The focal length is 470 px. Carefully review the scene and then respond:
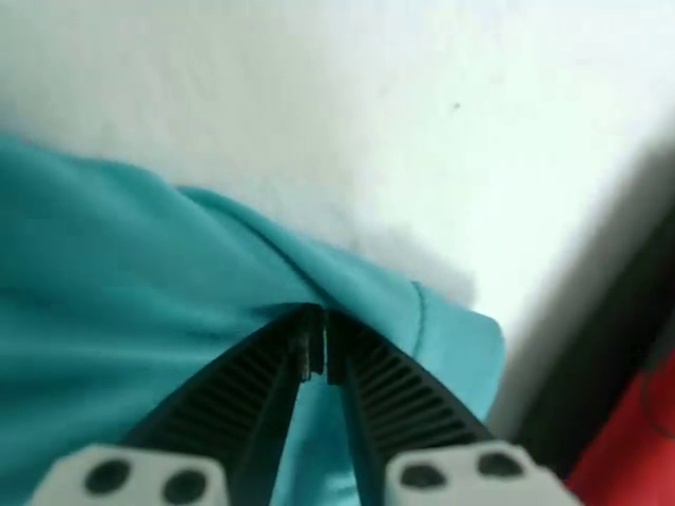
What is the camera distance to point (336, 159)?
11.4 cm

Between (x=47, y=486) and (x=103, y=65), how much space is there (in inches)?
3.38

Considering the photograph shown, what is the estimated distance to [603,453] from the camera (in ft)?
0.364

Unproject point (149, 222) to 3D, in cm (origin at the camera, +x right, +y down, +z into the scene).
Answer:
(-4.9, -0.8, 11.8)

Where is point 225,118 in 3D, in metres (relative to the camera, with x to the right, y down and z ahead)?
(-0.029, -0.031, 0.111)

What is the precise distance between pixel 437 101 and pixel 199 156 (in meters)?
0.057

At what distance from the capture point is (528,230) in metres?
0.120

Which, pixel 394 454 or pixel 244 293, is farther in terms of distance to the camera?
pixel 244 293

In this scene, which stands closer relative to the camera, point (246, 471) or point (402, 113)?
point (246, 471)

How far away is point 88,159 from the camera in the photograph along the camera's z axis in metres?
0.113

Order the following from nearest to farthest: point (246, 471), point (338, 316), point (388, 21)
point (246, 471), point (388, 21), point (338, 316)

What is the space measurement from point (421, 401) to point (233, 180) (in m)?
0.067

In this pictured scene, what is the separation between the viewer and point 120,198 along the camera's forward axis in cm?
11.5

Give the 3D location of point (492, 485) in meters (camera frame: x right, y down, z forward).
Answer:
(0.021, 0.034, 0.070)

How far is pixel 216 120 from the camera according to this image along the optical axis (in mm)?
111

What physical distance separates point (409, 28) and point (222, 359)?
0.272 feet

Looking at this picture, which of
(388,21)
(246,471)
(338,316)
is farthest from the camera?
(338,316)

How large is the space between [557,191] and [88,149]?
11.3 centimetres

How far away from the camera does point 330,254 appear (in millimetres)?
121

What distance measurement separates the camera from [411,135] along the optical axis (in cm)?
11.2

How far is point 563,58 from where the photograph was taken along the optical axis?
106mm

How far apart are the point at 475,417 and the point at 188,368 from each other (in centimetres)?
8.0

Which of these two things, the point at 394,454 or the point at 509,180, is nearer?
the point at 394,454
